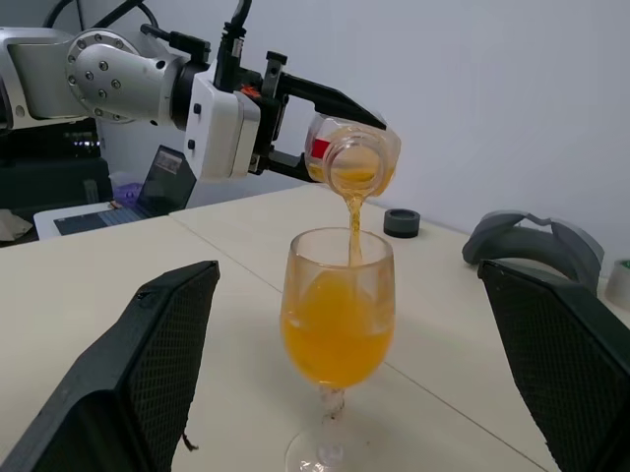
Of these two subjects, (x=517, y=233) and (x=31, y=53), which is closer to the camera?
(x=31, y=53)

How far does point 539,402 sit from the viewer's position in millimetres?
77

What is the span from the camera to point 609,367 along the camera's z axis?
0.198 feet

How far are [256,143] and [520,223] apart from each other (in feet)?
1.595

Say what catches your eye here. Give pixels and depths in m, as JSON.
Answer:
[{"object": "drink", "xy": [352, 230], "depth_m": 0.250}]

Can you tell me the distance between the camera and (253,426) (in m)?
0.321

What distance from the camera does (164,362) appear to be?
0.068 meters

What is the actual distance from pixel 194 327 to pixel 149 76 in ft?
0.730

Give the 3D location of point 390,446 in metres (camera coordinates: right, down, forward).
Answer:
(0.063, 0.168, 0.306)

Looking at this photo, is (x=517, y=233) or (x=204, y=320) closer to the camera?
(x=204, y=320)

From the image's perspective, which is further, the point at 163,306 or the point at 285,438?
the point at 285,438

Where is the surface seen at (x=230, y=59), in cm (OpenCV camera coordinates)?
(-4.3, -9.4, 20.4)

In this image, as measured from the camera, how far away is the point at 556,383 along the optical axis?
0.235ft

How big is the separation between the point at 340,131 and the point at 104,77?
0.522 feet

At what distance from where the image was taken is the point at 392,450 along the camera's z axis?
30.2cm

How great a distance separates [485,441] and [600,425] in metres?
0.305

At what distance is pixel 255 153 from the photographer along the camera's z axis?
257mm

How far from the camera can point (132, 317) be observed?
6.9 cm
